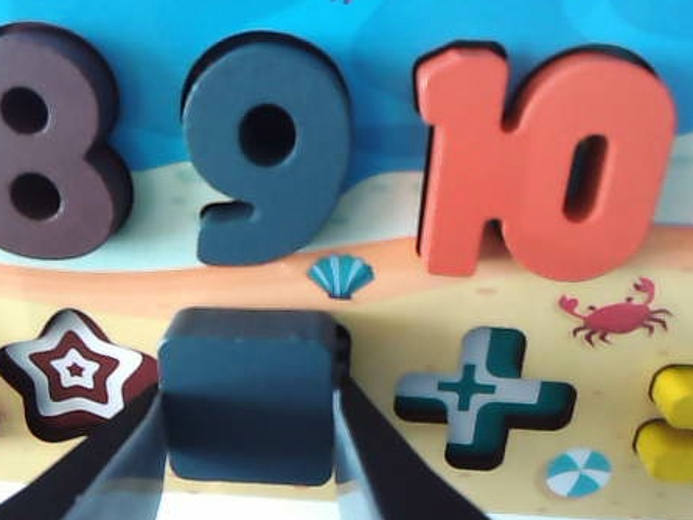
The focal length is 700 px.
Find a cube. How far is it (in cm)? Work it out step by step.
Pixel: (252, 391)
Opposite edges: (249, 483), (255, 309)
Apparent size = √((255 - 249)² + (483 - 309)²) = 174 px
Real size ≈ 3.3 cm
Distance from the camera = focal length × real size / apparent size = 700 × 3.3 / 174 = 13.3 cm
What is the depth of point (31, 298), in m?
0.136
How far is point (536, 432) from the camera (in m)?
0.144
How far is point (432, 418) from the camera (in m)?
0.146
